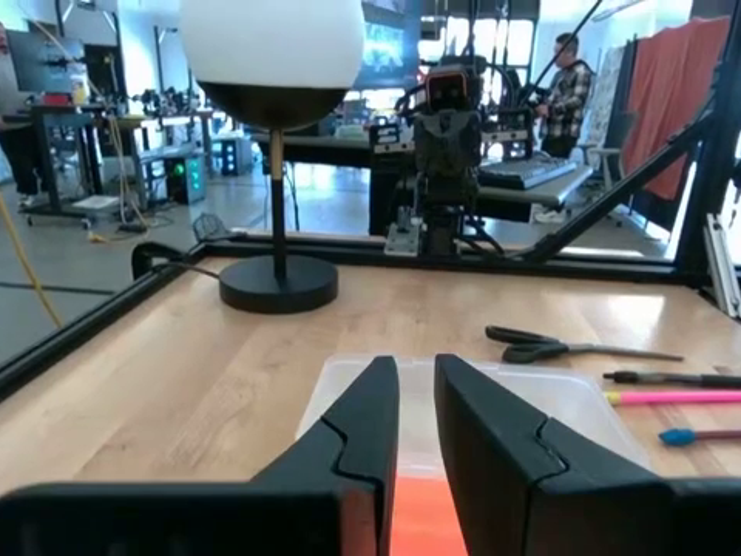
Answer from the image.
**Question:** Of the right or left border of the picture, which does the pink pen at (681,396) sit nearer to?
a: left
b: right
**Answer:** b

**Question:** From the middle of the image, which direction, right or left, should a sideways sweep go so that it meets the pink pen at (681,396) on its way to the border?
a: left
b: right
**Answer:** b

